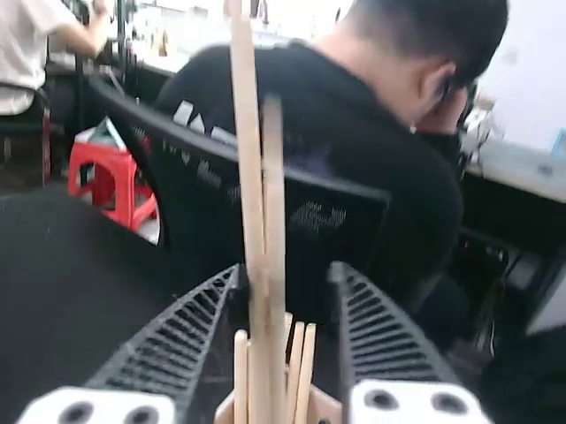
When you look at this picture and think about how far things are from the camera, which would you say is nearer, the spot at (185,112) or the spot at (112,302)?
a: the spot at (185,112) b: the spot at (112,302)
b
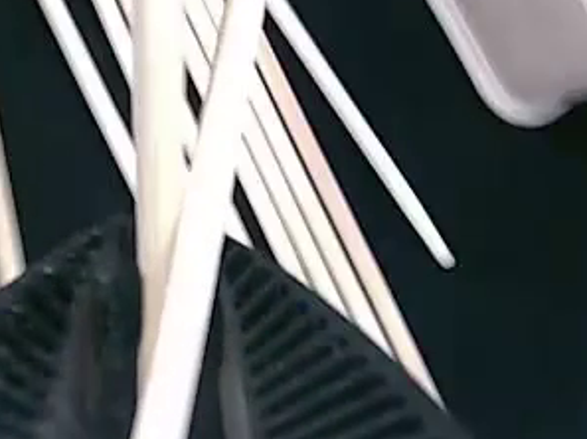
When you look at this picture and think about how far things are from the camera, which would you say is nearer, the spot at (307,307) or the spot at (558,22)?
a: the spot at (558,22) b: the spot at (307,307)
b
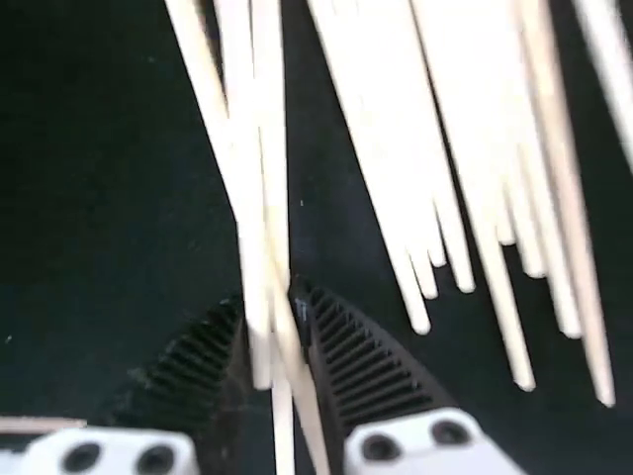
When you look at this picture and think about how far things are from the camera, which would you say is nearer, the spot at (163,37) or the spot at (204,283)?
a: the spot at (204,283) b: the spot at (163,37)
b
